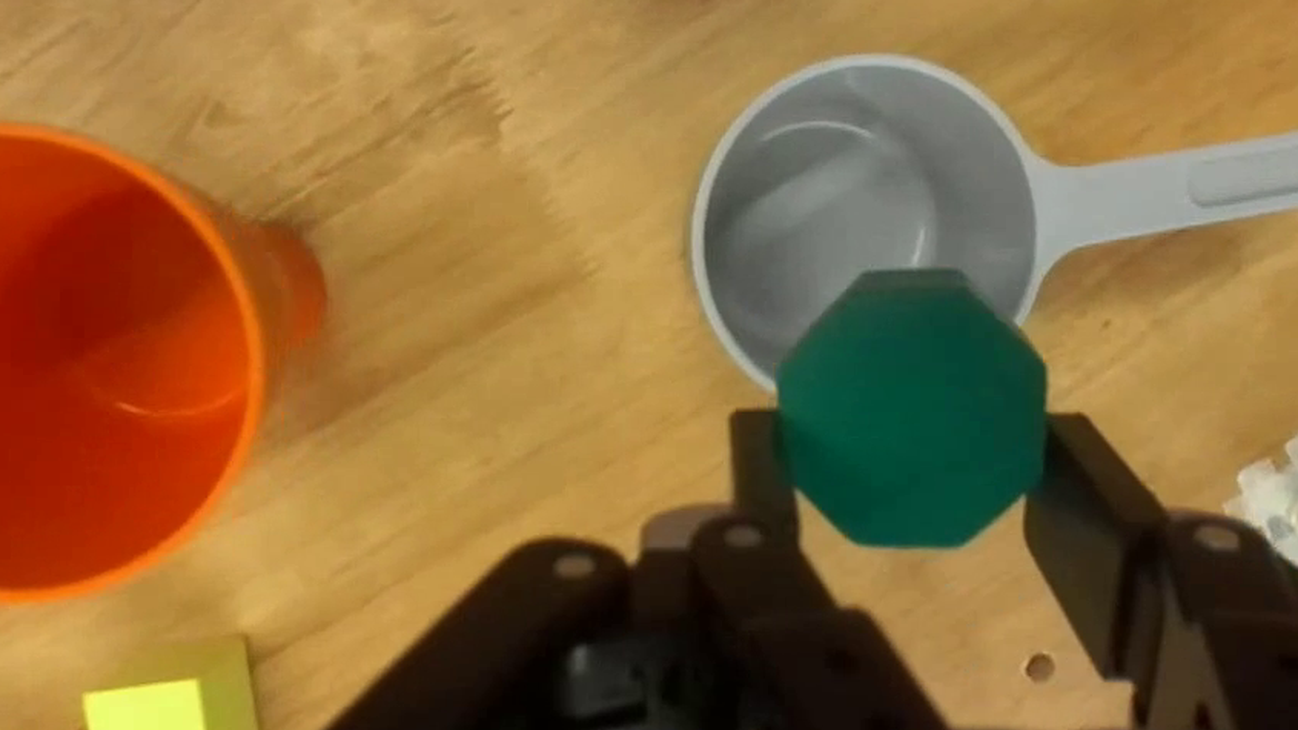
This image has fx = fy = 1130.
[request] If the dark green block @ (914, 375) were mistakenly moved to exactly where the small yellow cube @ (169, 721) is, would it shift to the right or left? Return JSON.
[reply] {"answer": "left"}
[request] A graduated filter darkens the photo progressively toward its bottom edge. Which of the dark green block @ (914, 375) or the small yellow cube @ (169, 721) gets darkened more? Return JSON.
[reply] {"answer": "the small yellow cube"}
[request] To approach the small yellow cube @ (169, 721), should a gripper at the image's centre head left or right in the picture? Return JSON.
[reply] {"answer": "left"}
